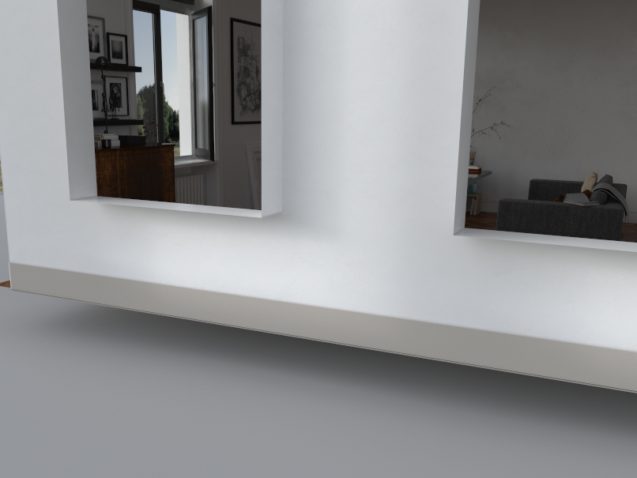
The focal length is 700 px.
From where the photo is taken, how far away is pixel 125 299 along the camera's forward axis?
5608 mm

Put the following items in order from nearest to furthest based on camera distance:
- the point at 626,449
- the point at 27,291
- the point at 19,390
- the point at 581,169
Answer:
the point at 626,449
the point at 19,390
the point at 27,291
the point at 581,169

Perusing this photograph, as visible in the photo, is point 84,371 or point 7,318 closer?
point 84,371

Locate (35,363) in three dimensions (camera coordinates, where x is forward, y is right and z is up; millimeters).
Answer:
(5456, -2227, -976)

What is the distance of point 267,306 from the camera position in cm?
507

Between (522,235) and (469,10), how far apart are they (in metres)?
1.31

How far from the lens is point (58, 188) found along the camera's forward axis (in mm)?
5696

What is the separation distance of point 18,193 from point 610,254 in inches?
181

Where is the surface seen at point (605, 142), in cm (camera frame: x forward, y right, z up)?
(1032, 419, 140)

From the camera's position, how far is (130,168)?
637 centimetres

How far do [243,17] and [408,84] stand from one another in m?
5.47

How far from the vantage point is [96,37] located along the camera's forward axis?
6793 millimetres

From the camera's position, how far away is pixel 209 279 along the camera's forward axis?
5.24 m

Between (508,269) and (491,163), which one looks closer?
(508,269)

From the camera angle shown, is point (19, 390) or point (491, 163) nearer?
point (19, 390)

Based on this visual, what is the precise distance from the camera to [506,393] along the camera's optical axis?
5.03m

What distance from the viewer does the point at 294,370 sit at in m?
5.39

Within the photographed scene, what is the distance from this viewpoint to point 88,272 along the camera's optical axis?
5.72 metres

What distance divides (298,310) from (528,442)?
1766 mm

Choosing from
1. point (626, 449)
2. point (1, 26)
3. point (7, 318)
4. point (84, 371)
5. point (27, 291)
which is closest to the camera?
point (626, 449)

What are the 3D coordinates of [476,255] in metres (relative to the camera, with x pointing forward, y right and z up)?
(4.39, 0.99, -0.11)

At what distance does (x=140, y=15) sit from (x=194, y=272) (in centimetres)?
386

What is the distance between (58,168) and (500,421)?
3895 millimetres
